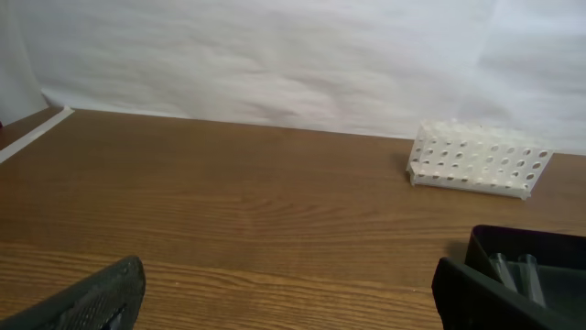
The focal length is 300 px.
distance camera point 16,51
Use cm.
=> Estimated at 56 centimeters.
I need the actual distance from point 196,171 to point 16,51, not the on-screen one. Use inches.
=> They're about 18 inches apart.
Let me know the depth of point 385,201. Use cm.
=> The camera is 43 centimeters from point 385,201.
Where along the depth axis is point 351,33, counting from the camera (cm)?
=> Roughly 53 centimeters from the viewpoint.
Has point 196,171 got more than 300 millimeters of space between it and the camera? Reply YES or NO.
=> YES
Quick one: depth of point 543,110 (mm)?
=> Point 543,110 sits about 573 millimeters away.
